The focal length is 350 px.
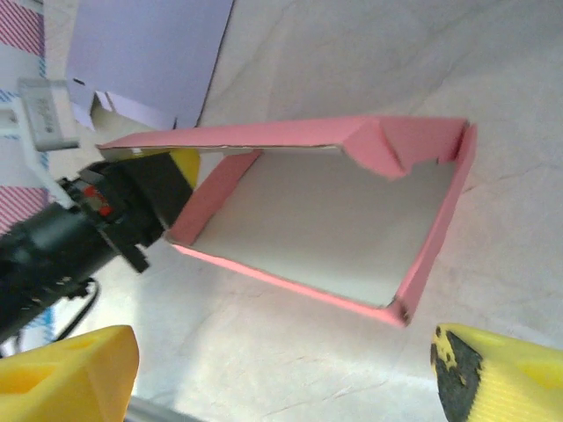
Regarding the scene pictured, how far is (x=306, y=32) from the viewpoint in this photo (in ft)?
1.065

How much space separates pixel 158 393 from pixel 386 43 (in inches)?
18.57

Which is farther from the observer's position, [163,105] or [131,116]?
[131,116]

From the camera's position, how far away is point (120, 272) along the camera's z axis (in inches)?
19.22

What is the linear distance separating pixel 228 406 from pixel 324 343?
14.8cm

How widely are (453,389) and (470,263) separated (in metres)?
0.192

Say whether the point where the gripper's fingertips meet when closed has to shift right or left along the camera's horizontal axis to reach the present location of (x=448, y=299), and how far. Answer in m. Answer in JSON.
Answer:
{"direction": "right", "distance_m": 0.126}

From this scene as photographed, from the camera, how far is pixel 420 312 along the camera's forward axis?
0.266 meters

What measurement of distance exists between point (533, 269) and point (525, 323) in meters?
0.037

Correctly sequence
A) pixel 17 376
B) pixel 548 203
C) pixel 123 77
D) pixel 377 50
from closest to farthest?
pixel 17 376
pixel 548 203
pixel 377 50
pixel 123 77

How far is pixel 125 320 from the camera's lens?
1.582ft

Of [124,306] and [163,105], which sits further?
[124,306]

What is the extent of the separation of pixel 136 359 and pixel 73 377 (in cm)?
3.0

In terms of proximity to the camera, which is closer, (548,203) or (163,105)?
(548,203)

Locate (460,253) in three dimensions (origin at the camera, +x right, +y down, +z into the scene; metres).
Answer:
(0.134, 0.030, 0.252)

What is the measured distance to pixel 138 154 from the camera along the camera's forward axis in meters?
0.239

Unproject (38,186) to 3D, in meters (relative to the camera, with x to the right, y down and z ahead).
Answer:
(-0.457, -0.049, 0.654)

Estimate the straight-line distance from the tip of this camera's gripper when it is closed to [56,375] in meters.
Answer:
0.052

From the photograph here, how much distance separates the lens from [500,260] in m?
0.238

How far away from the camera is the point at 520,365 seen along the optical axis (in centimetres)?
6.9

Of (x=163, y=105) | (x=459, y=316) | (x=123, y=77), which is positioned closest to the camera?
(x=459, y=316)

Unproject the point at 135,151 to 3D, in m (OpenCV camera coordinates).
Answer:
(-0.096, -0.041, 0.234)

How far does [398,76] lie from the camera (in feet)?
0.910

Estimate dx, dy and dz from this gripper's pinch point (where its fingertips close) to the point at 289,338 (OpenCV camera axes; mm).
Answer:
(10, 86, 239)

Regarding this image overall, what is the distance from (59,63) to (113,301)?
16.82 inches

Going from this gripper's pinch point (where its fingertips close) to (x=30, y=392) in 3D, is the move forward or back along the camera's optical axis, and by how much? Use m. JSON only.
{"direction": "back", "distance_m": 0.031}

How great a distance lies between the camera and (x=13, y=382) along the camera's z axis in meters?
0.071
